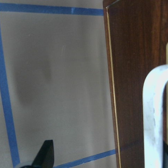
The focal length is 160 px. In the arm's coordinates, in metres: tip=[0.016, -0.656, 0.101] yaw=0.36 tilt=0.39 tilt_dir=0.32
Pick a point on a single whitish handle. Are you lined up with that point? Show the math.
Single whitish handle: pixel (153, 116)
Spot straight below the gripper: (72, 113)
Gap right in the picture ≈ 0.024 m
Gap up in the picture ≈ 0.037 m
Picture right, in the arm's axes = (cos(yaw), sin(yaw)) = (cos(0.36), sin(0.36)) = (0.936, 0.352)
Picture up, in the arm's axes = (-sin(yaw), cos(yaw)) = (-0.352, 0.936)
Move = gap right × picture right + gap up × picture up = 0.024 × (0.936, 0.352) + 0.037 × (-0.352, 0.936) = (0.009, 0.043) m
Goal = tip + move = (0.016, -0.656) + (0.009, 0.043) = (0.025, -0.613) m
Length of the move = √(0.009² + 0.043²) = 0.044 m
Lined up (within 0.02 m)? 0.044 ≥ 0.02, so no
